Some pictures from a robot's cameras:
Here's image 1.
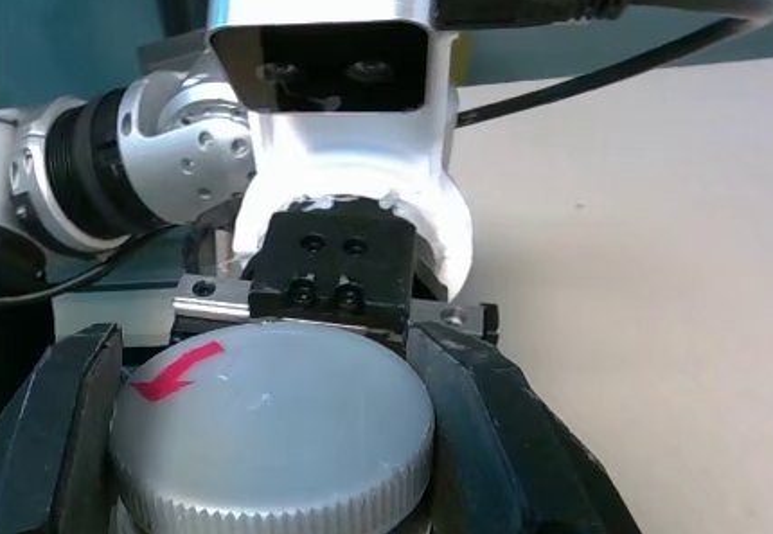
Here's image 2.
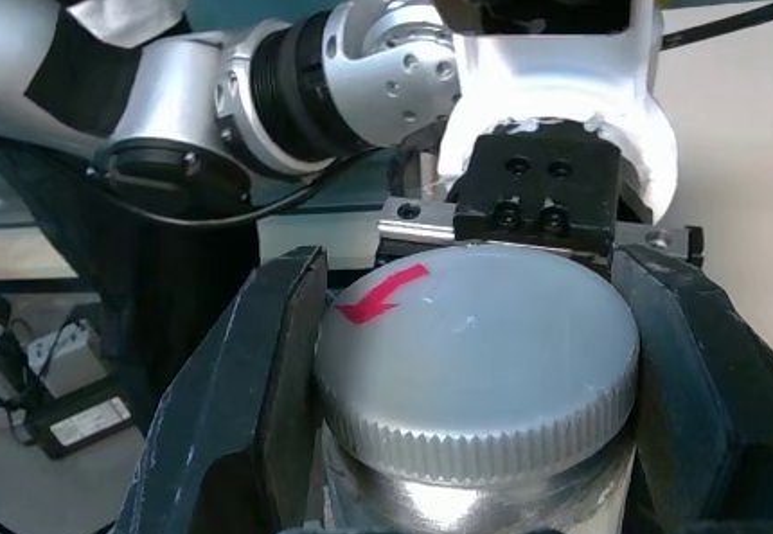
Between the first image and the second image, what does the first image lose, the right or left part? left
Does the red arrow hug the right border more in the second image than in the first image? yes
